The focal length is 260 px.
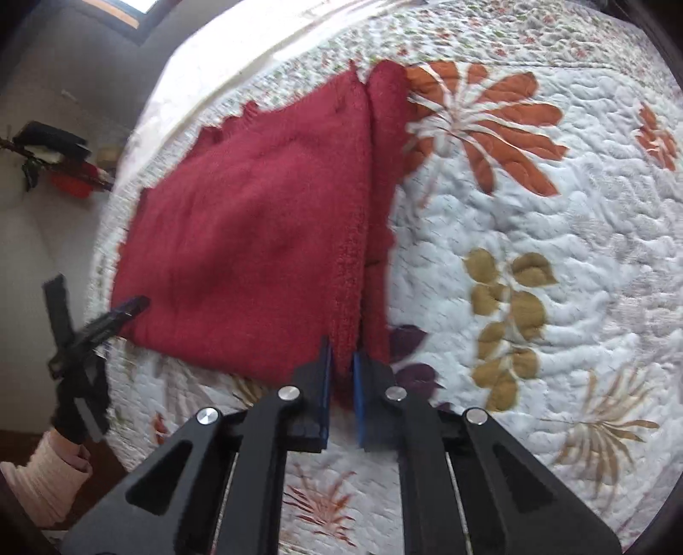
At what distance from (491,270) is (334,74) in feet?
0.90

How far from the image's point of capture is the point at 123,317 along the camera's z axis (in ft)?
0.77

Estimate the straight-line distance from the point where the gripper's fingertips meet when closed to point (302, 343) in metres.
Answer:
0.06

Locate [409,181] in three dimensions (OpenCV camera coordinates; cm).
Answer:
(4.3, -6.4, 15.8)

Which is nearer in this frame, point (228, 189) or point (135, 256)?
point (228, 189)

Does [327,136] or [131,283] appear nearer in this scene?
[327,136]

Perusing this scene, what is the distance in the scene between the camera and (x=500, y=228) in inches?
5.18

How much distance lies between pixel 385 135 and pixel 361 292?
101 mm

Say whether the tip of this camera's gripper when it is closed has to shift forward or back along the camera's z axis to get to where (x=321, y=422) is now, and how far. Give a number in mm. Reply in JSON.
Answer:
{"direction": "back", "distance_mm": 59}

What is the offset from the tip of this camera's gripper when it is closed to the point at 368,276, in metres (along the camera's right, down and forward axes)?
(0.013, -0.039, 0.013)

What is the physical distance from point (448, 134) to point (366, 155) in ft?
0.20

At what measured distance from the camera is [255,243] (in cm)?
20.7

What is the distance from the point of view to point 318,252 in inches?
6.87

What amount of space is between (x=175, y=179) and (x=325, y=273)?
33.1cm

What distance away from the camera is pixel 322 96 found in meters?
0.22

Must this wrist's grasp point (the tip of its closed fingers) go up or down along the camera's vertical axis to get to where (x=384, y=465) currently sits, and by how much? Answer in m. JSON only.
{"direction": "down", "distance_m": 0.083}

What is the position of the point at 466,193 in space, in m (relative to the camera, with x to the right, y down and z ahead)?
(0.076, -0.053, 0.142)

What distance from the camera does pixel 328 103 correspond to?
0.21 meters

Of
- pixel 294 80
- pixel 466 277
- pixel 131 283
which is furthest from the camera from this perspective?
pixel 131 283

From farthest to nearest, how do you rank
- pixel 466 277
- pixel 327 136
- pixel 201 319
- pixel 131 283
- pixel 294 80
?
pixel 131 283 > pixel 294 80 > pixel 201 319 > pixel 327 136 > pixel 466 277

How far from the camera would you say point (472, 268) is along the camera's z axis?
0.452ft

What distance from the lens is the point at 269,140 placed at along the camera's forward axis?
0.24m

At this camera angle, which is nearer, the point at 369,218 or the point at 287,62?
the point at 369,218

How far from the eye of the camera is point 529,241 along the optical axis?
121 millimetres

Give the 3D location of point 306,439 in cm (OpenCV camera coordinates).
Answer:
(-1.0, 4.6, 6.5)

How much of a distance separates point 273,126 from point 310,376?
0.884 feet

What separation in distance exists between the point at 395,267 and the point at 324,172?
9.4cm
